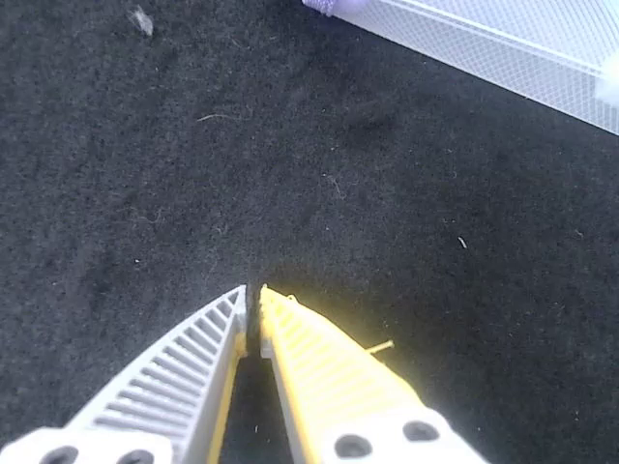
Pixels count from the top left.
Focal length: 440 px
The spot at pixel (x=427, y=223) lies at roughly 6.4in from the camera.
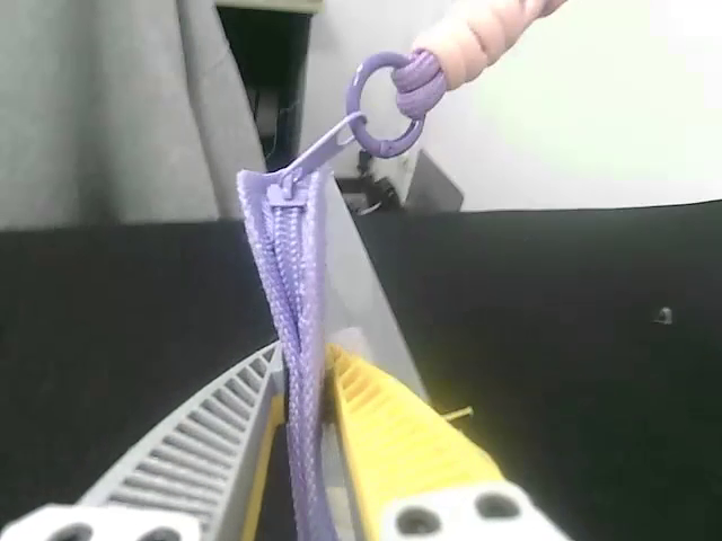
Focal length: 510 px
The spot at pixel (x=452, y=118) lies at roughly 58.5in from the camera.
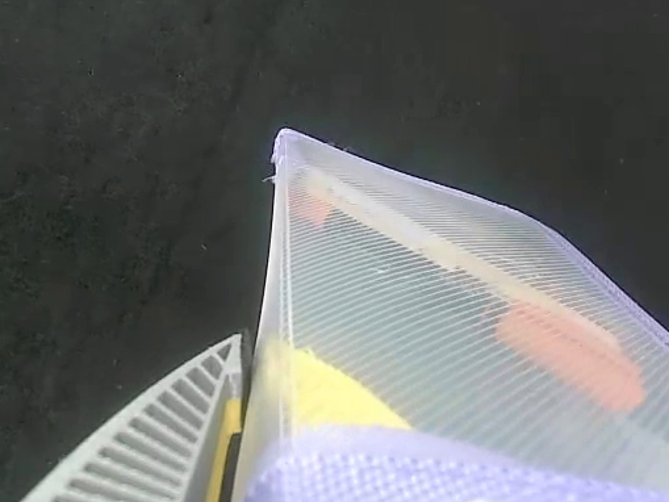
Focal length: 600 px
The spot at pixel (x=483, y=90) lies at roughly 10.6in from the camera.
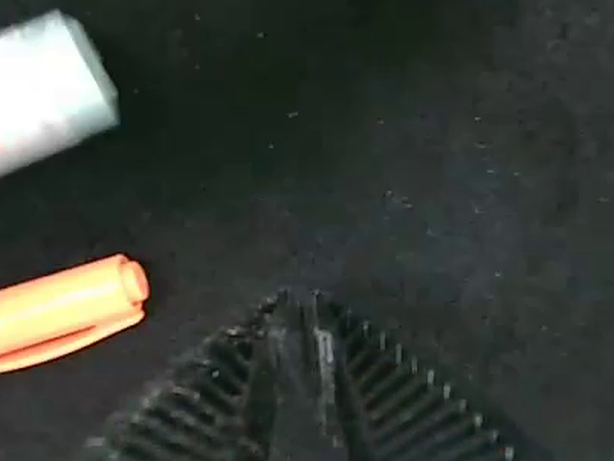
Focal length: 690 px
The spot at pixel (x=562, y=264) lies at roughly 6.8in from the camera.
